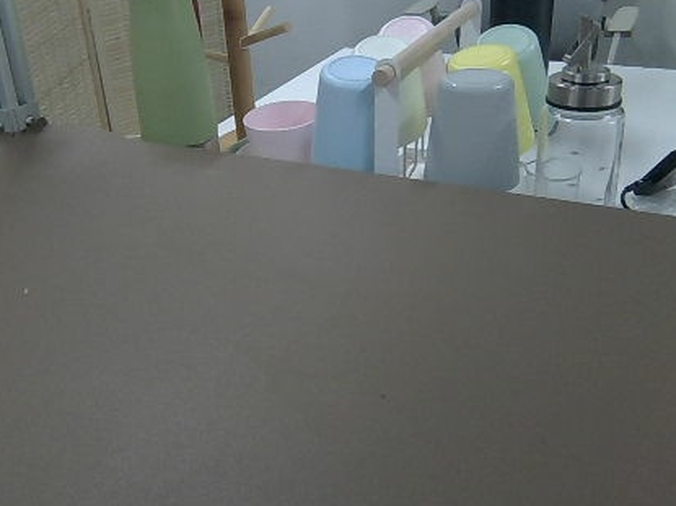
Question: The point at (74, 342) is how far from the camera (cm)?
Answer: The depth is 39.3 cm.

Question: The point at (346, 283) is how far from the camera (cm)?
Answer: 42.9 cm.

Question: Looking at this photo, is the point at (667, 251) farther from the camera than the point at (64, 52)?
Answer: no

